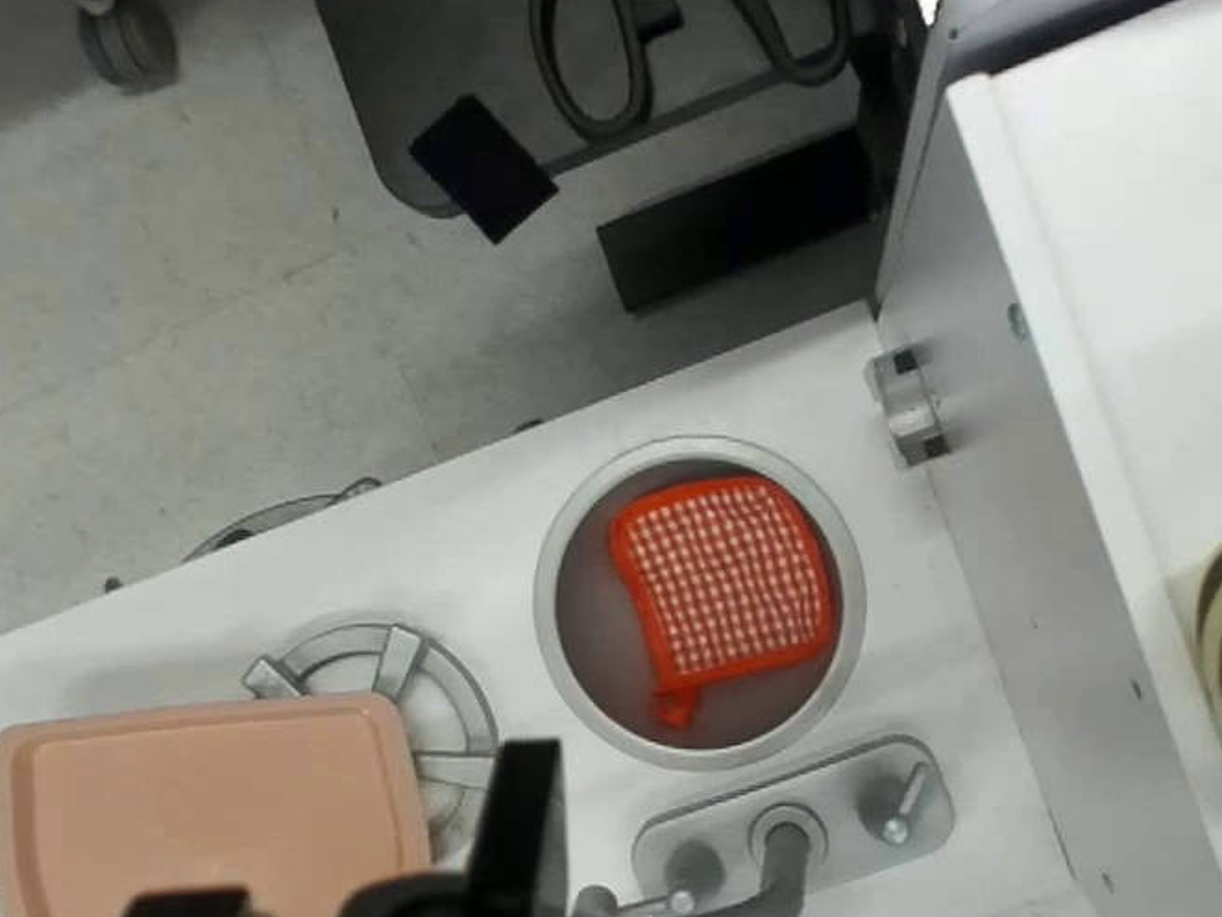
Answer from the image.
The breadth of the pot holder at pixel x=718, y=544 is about 10.3 cm.
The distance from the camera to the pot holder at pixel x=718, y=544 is 68.8 cm.
